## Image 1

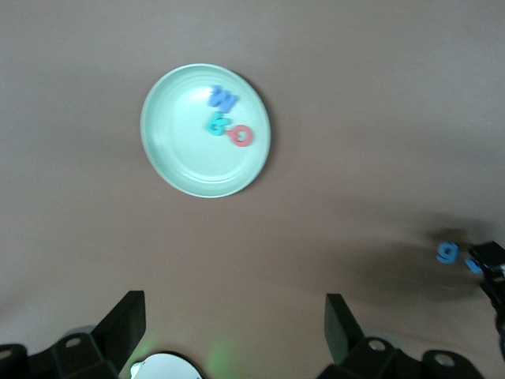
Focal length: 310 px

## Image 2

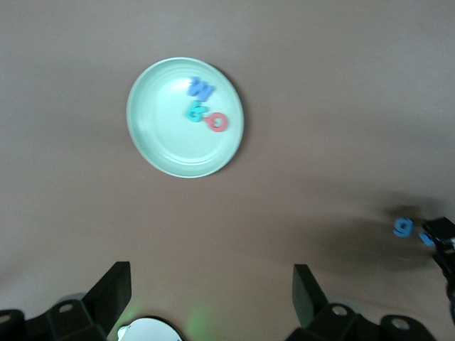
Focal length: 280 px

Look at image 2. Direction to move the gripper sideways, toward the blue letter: right.
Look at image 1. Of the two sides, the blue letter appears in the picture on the right.
